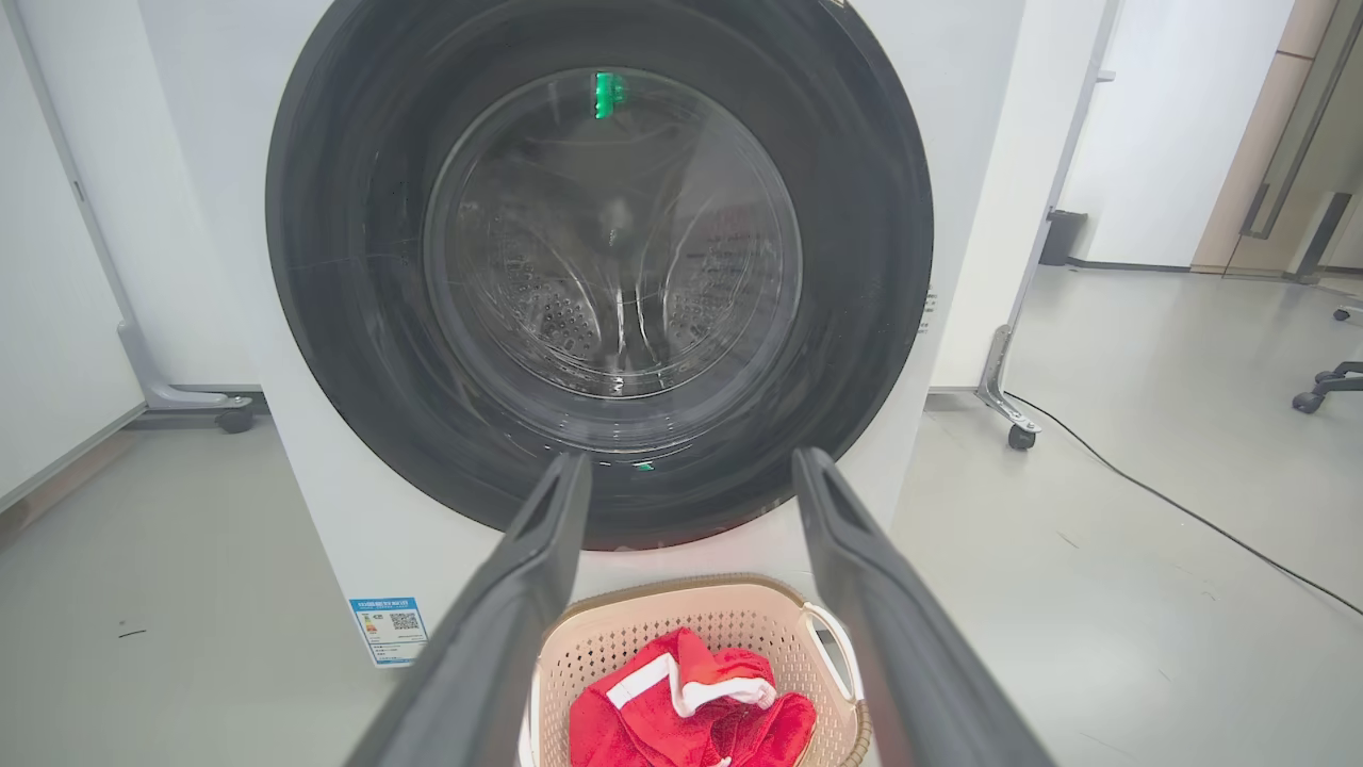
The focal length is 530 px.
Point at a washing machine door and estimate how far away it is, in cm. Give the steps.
Position in the image: (341, 319)
Endpoints: (274, 275), (928, 275)
Size in the image = 928 - 274 = 654 px
True size ≈ 38.1 cm
Distance from the camera = focal length × true size / size in the image = 530 × 38.1 / 654 = 30.9 cm
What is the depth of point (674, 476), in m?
0.398
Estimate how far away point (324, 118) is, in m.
0.259
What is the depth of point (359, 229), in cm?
29.2
